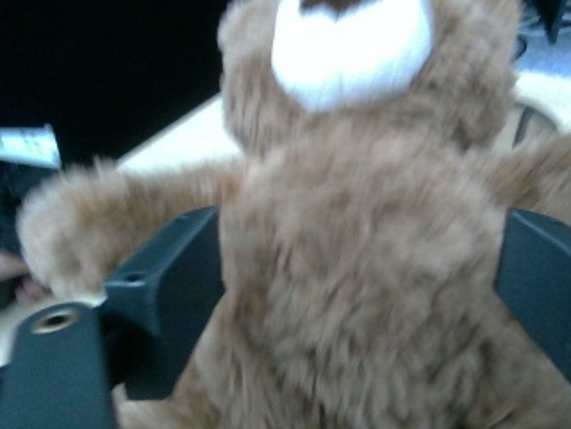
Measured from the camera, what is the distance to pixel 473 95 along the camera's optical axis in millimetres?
149

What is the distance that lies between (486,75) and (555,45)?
6.157 feet

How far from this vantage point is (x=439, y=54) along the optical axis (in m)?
0.145

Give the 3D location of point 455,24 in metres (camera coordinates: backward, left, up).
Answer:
(-0.145, -0.066, 0.074)

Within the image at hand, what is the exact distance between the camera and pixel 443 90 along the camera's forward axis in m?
0.148

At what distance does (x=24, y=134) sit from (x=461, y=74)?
0.336 meters

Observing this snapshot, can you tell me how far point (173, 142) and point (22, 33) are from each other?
0.838 m

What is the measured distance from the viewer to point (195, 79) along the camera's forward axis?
4.719ft

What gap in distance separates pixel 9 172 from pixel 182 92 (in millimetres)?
1192

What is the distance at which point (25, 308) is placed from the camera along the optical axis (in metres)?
0.366

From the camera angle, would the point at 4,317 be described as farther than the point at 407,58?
Yes

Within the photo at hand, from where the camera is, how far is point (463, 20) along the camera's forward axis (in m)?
0.145

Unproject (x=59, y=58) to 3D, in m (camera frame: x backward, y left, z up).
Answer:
(-1.127, 0.621, 0.433)

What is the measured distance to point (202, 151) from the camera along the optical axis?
480 millimetres

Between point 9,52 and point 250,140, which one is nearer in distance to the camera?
point 250,140

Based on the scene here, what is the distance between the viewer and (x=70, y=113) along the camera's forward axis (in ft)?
3.966

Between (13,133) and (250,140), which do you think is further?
(13,133)

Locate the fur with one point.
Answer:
(363, 295)
